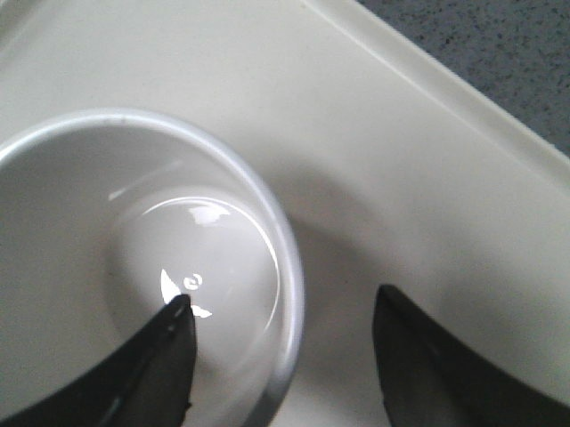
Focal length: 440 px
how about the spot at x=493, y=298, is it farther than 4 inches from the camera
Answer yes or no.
Yes.
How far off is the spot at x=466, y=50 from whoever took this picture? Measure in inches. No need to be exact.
8
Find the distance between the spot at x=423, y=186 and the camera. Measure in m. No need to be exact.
0.19
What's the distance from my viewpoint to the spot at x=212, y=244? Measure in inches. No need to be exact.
8
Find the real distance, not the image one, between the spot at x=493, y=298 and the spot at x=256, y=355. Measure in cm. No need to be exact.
10
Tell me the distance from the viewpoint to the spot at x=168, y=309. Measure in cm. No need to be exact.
10
